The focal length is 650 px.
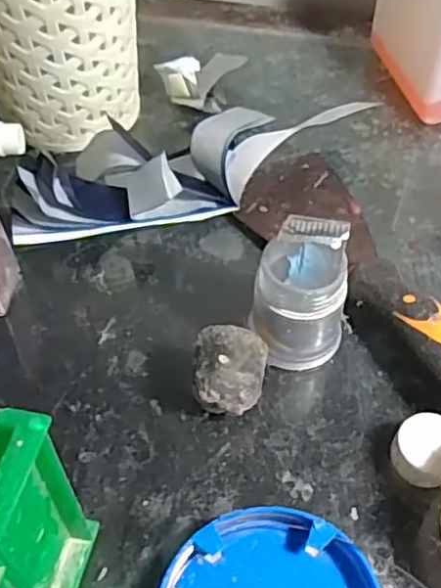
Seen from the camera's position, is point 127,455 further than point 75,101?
No

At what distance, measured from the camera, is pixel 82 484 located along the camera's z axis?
0.268m

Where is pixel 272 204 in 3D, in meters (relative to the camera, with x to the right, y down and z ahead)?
(0.029, -0.048, 0.366)

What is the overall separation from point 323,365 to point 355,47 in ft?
0.889

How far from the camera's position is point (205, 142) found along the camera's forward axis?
365 millimetres

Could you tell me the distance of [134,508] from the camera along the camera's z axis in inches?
10.32

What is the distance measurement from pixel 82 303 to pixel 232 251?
8.1cm

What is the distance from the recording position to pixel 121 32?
36.6 centimetres

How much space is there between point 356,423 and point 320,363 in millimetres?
34

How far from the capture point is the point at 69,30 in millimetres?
344

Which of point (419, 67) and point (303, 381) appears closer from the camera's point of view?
point (303, 381)

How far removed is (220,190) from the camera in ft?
1.184

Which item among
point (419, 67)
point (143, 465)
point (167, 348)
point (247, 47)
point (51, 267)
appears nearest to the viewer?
point (143, 465)

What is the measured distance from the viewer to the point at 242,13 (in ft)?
1.656

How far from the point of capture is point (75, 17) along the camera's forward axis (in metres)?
0.340

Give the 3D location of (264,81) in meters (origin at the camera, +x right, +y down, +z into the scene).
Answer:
(0.030, -0.137, 0.448)

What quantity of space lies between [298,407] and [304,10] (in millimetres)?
351

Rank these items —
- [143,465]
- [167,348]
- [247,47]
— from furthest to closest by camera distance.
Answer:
[247,47], [167,348], [143,465]

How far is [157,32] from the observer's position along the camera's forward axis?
1.572 feet

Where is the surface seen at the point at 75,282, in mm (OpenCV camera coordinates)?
(-72, -5, 340)

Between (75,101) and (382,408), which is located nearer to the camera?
(382,408)

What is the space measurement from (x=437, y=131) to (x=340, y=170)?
75 millimetres

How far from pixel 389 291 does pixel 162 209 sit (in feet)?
0.426
